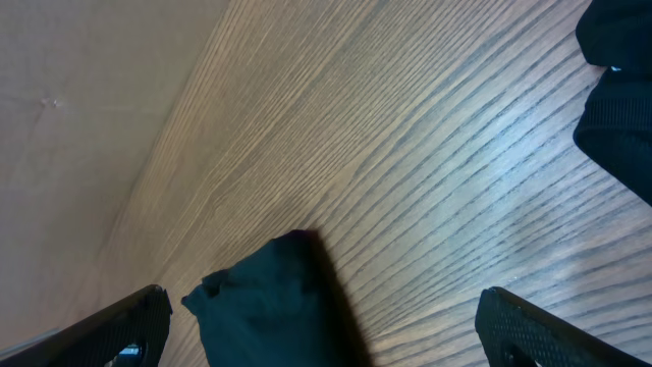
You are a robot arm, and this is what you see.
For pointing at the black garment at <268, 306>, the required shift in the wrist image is down.
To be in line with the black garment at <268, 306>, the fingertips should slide 1.8 inches left.
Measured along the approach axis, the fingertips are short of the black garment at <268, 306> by 5.4 inches.
